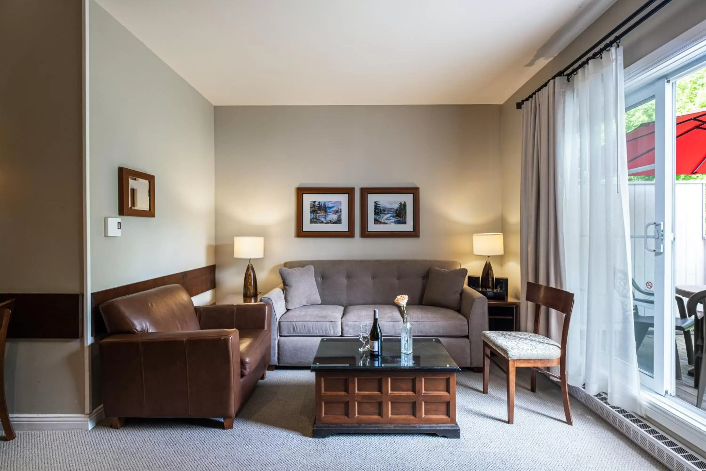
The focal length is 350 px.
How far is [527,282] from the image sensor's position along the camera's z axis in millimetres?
3002

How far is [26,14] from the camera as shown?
2318mm

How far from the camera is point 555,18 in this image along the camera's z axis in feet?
8.30

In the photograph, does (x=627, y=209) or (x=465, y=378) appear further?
(x=465, y=378)

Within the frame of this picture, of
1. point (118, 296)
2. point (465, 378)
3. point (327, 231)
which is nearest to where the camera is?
point (118, 296)

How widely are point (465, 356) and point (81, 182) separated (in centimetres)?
329

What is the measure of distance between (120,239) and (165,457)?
1.49 meters

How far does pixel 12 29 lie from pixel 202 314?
235 cm

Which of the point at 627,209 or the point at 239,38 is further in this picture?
the point at 239,38

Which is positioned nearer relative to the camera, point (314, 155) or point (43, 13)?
point (43, 13)

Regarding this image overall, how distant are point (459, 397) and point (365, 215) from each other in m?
2.22

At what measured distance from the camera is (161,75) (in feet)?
10.3

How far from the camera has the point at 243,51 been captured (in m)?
3.01

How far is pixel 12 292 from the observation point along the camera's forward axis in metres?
2.30

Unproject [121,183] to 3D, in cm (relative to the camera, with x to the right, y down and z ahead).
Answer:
(-169, -38, 259)

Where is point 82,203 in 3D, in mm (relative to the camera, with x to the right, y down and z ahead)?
(-1750, -208, 2295)

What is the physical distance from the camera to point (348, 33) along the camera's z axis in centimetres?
272

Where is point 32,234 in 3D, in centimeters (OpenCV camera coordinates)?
(-208, -1, 231)

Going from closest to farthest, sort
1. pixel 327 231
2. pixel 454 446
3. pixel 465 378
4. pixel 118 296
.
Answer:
pixel 454 446 → pixel 118 296 → pixel 465 378 → pixel 327 231

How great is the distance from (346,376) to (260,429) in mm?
684

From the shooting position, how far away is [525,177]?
10.8 feet

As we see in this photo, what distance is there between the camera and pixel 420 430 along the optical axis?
7.29 feet

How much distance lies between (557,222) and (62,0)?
12.6 ft
